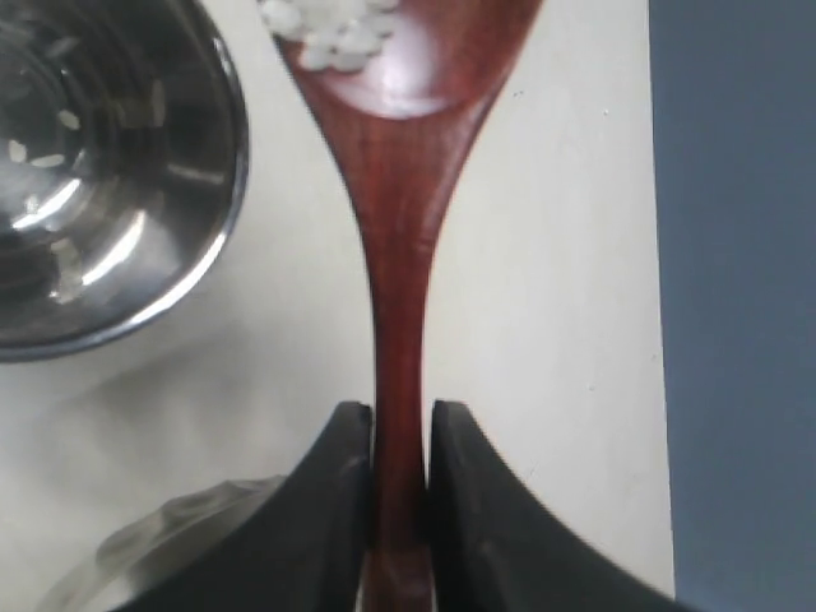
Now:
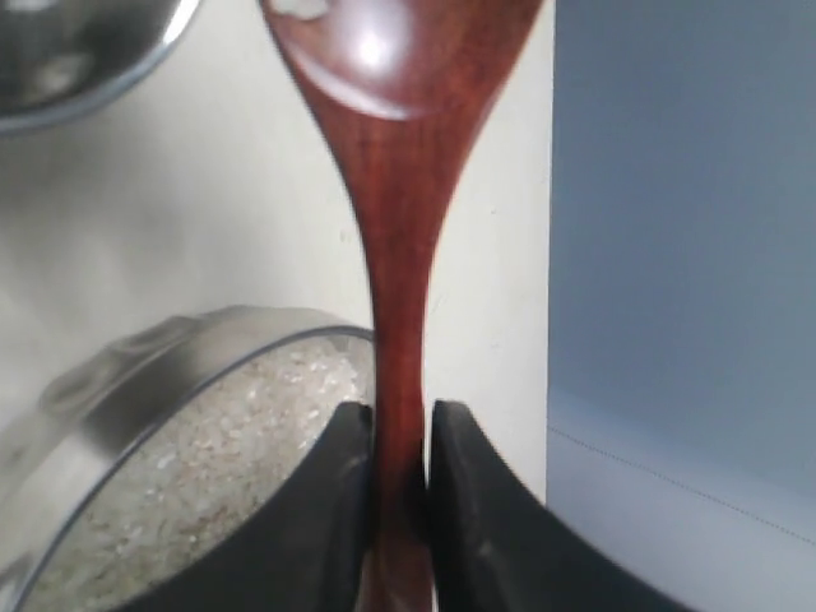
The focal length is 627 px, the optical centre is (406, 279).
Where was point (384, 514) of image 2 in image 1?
moved
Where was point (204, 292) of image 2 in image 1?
[274, 455]
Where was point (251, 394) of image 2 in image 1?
hidden
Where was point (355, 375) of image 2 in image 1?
hidden
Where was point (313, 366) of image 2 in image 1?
hidden
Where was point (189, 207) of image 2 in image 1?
[268, 377]
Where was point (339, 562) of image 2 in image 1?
on the gripper
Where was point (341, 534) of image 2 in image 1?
on the gripper
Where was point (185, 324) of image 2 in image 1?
[232, 492]
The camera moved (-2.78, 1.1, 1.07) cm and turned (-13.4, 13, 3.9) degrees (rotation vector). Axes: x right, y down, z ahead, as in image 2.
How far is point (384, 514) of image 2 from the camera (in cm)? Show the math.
Match in image 1: it moved, so can't triangulate
Depth ≈ 10.0 cm
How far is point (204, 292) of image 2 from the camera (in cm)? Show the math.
Match in image 1: (274, 455)
Lens distortion: small
Corrected for the turn = (274, 455) rotated by (13.4, -13, -3.9) degrees = (132, 324)
Shift in x = 132 - 204 = -72 px
Pixels from centre = 132 - 406 = -274 px
Depth = (focal length * move right - pixels from centre * move ahead) / shift = (627 * (-2.78) - (-274) * 1.07) / (-72) = (-1743.06 - (-293.18)) / (-72) = -1449.88 / (-72) = 20.1 cm
